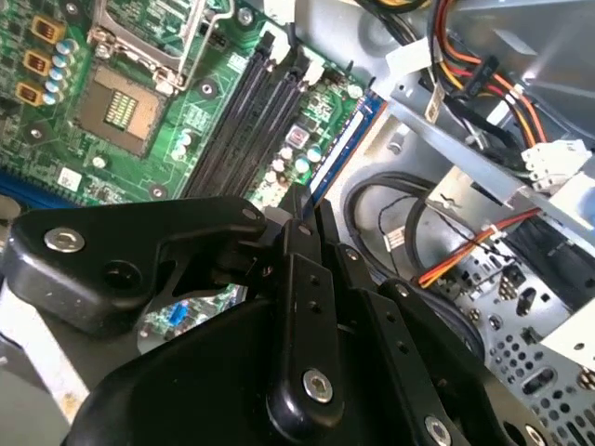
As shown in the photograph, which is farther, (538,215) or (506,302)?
(506,302)

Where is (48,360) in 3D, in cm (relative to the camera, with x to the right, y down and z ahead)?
(-4.3, 2.4, 6.2)

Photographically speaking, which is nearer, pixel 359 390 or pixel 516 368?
pixel 359 390

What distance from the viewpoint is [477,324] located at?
0.258 metres

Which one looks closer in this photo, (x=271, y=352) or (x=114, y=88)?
(x=271, y=352)

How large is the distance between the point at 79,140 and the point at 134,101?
44 mm

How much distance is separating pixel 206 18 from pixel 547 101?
18.6cm

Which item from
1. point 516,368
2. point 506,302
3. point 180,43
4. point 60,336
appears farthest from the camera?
point 506,302

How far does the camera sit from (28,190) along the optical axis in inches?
9.16

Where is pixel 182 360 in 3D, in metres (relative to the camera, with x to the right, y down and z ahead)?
(-0.020, 0.024, 0.064)

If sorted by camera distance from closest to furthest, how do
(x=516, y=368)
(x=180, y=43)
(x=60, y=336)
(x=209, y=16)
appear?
1. (x=60, y=336)
2. (x=209, y=16)
3. (x=180, y=43)
4. (x=516, y=368)

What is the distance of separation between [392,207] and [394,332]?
0.631 feet

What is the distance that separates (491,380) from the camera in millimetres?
89

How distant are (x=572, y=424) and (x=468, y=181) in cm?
13.2

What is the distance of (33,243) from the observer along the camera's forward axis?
0.209 feet

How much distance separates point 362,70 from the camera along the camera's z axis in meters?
0.218

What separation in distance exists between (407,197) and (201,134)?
0.149 m

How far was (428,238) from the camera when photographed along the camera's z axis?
283 mm

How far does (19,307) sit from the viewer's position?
2.58 inches

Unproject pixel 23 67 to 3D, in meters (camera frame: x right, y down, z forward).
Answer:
(-0.150, -0.085, 0.200)

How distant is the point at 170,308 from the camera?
28.5 centimetres

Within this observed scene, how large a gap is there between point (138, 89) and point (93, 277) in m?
0.175

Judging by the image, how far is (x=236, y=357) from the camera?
0.070 m
